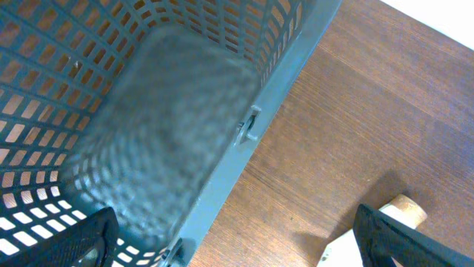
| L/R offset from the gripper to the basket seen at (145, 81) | left by 165 millimetres |
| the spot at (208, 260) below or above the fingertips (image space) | below |
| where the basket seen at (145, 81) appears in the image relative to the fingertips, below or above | above |
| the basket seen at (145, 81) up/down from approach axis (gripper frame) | down by 32 millimetres |
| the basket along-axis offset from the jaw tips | 352 millimetres |
